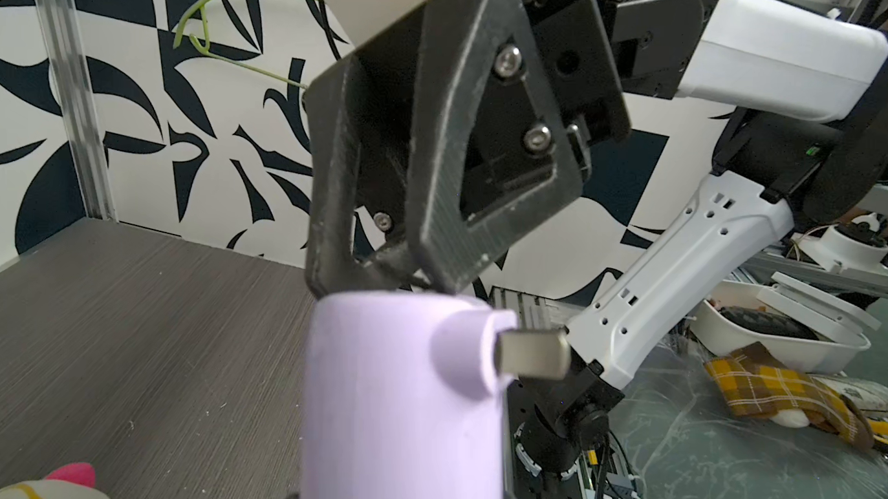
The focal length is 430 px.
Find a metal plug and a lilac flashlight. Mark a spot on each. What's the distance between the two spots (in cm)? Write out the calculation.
Metal plug: at (529, 352), depth ≈ 6.6 cm
Lilac flashlight: at (397, 472), depth ≈ 6.7 cm
Difference in the image plane ≈ 2.6 cm
Depth difference = 6.7 - 6.6 = 0.1 cm
Distance = √(difference in the image plane² + depth difference²) = √(2.6² + 0.1²) = 2.6 cm
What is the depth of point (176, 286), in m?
0.645
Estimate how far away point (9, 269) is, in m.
0.611
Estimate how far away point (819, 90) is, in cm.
27.9
